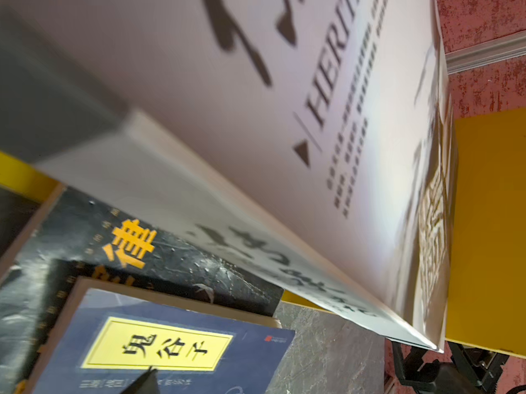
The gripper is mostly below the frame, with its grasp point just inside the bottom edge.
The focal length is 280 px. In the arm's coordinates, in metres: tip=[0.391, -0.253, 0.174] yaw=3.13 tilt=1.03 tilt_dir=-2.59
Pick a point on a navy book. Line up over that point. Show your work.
Navy book: pixel (125, 332)
Spot straight below the gripper: (130, 322)
Error right in the image ≈ -0.001 m
Error up in the image ≈ -0.006 m
Image right, in the arm's axes = (cos(yaw), sin(yaw)) = (cos(3.13), sin(3.13)) = (-1.000, 0.012)
Image up, in the arm's axes = (-sin(yaw), cos(yaw)) = (-0.012, -1.000)
Move = error right · image right + error up · image up = -0.001 · (-1.000, 0.012) + (-0.006) · (-0.012, -1.000) = (0.001, 0.006) m
Target = tip + move = (0.391, -0.253) + (0.001, 0.006) = (0.392, -0.247) m
Length of the move = √(0.001² + 0.006²) = 0.006 m
Lined up already (within 0.02 m)? 0.006 < 0.02, so yes
